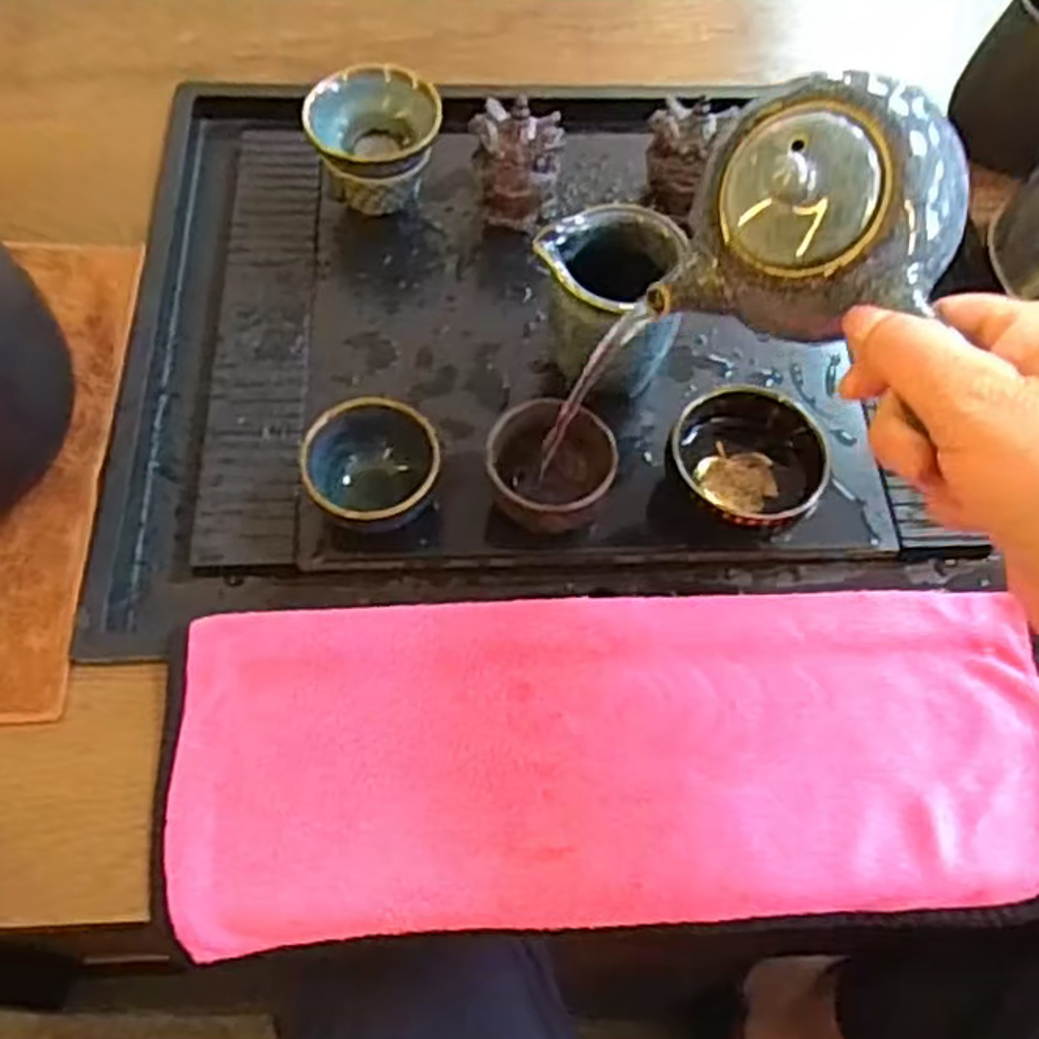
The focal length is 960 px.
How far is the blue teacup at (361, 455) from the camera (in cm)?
46.2
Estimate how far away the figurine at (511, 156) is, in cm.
54.3
